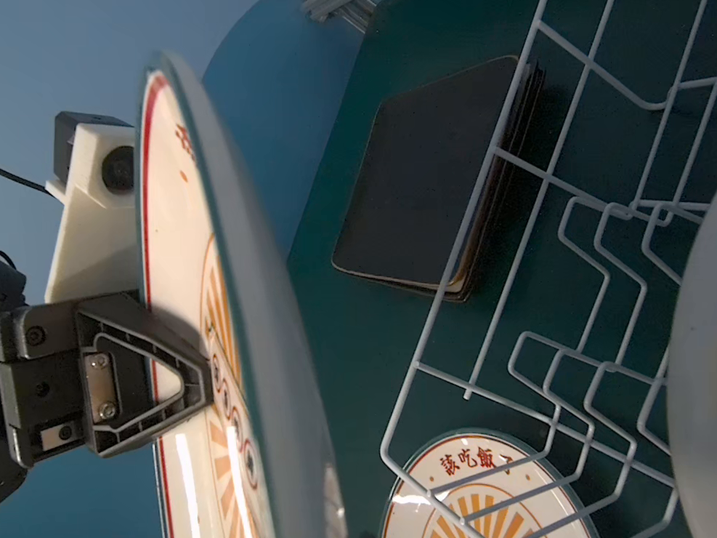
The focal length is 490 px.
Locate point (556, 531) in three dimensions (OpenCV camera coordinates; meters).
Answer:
(0.127, 0.159, 0.322)

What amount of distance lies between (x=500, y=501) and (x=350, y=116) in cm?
55.6

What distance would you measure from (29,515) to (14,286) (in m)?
0.635

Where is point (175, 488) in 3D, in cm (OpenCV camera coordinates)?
(-7.8, 8.7, 19.9)

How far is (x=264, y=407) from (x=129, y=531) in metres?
0.883

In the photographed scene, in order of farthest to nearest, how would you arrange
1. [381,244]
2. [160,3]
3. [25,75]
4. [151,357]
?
[160,3] > [25,75] > [381,244] > [151,357]

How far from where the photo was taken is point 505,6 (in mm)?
543

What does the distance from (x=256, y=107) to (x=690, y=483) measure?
74.6cm

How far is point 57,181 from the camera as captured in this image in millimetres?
222

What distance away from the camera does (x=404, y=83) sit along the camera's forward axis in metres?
0.656

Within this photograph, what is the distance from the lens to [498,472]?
35.5cm

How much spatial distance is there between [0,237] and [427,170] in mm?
561

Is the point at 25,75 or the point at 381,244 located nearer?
the point at 381,244

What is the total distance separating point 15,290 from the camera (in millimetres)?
251

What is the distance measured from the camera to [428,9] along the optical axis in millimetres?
666

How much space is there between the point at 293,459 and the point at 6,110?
729 millimetres

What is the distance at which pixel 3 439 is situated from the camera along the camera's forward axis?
261 mm

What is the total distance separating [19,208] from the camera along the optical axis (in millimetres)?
626

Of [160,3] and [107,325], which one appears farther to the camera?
[160,3]

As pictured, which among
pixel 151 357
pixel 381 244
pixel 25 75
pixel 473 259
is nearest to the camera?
pixel 151 357

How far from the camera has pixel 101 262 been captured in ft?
0.689

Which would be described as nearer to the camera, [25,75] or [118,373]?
[118,373]

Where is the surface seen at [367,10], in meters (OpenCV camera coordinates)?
(0.012, -0.391, 0.807)
